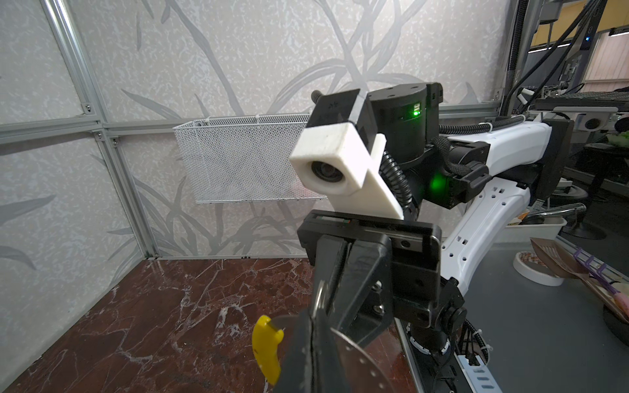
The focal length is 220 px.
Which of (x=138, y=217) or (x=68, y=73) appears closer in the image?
(x=68, y=73)

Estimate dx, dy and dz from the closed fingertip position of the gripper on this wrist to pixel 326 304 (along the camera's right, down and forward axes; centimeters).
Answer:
(0.8, 0.8, 3.5)

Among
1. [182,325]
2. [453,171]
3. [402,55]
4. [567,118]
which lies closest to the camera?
[453,171]

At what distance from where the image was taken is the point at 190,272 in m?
0.62

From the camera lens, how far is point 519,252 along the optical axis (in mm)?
591

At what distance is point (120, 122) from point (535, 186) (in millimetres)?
924

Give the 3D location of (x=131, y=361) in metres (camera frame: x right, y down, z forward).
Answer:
(-0.344, 0.293, 0.415)

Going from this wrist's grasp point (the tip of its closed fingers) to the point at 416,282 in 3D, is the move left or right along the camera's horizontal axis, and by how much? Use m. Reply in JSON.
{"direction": "right", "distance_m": 0.070}

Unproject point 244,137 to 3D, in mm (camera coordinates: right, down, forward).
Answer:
(-175, -137, 557)

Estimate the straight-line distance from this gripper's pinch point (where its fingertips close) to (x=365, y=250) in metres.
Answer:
0.06

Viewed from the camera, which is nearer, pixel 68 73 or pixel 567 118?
pixel 567 118

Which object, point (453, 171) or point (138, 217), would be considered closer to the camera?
point (453, 171)

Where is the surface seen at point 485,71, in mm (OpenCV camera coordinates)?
(415, -281, 533)

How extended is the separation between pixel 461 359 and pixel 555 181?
321 millimetres

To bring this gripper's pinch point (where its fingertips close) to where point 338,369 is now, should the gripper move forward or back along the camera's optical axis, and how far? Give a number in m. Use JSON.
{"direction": "back", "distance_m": 0.031}

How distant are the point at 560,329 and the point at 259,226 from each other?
2.406ft

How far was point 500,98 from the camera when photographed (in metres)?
0.53

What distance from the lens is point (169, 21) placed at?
51.4 cm

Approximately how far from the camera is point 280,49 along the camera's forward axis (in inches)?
20.78

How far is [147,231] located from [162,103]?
1.271ft

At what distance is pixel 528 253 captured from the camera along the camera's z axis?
0.59 meters

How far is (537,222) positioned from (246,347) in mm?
836

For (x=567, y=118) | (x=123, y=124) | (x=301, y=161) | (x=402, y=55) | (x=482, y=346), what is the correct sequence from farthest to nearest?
(x=123, y=124)
(x=402, y=55)
(x=482, y=346)
(x=567, y=118)
(x=301, y=161)

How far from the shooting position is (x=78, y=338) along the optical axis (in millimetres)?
460

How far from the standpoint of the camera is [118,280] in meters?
0.61

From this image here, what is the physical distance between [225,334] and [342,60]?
62.9 cm

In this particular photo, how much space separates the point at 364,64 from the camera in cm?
53.3
